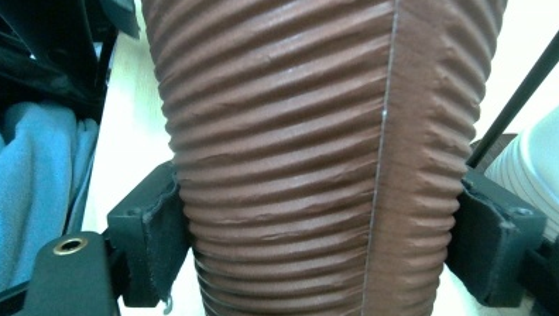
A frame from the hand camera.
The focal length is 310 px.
Question: Depth estimate for the point at (477,65), please.
1. 0.118 m 2. 0.055 m
Answer: 2

Question: which of the point at (86,71) and the point at (417,280) does the camera see from farther away
1. the point at (417,280) 2. the point at (86,71)
Answer: 2

Question: Which sits further from the lens, the point at (534,192) or the point at (93,129)?
1. the point at (93,129) 2. the point at (534,192)
Answer: 1

Question: Depth estimate for the point at (219,157), please.
1. 0.110 m 2. 0.212 m 3. 0.057 m
Answer: 3

Question: If I'm looking through this camera, how far away is the point at (508,213)?
1. 0.251 m 2. 0.062 m 3. 0.125 m 4. 0.503 m
Answer: 2

